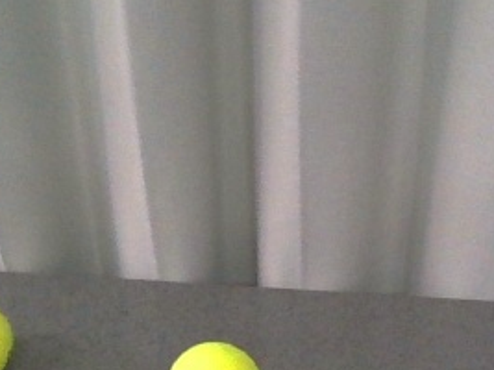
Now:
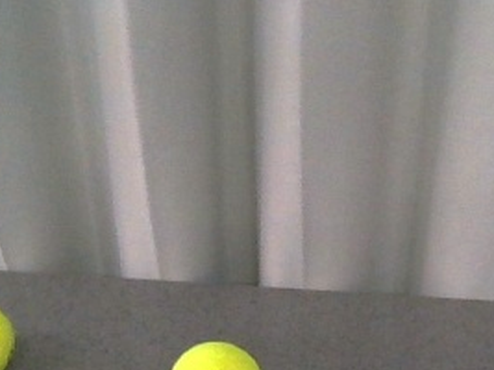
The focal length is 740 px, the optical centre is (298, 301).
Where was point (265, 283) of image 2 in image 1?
[264, 284]
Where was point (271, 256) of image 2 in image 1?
[269, 256]
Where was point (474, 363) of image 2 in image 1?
[472, 363]
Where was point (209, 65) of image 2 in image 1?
[208, 66]
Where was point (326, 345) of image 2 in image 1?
[325, 345]
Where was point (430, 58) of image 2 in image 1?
[428, 58]
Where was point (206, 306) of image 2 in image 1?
[204, 306]
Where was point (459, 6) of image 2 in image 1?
[457, 7]
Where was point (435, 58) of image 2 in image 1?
[433, 58]
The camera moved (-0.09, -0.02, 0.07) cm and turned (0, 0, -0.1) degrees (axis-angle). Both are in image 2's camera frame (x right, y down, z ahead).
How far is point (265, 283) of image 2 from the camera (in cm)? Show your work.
Same point in image 1: (264, 284)
Lens distortion: small
Without the rotation = (264, 284) rotated by (0, 0, 0.1) degrees = (264, 284)
Disparity in x = 264 - 265 = -1 px, too small to triangulate
Depth ≈ 73.6 cm
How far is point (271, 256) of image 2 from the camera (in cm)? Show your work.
Same point in image 1: (269, 256)
Lens distortion: small
Without the rotation = (269, 256) rotated by (0, 0, 0.1) degrees = (269, 256)
Disparity in x = 269 - 271 = -2 px, too small to triangulate
Depth ≈ 71.7 cm
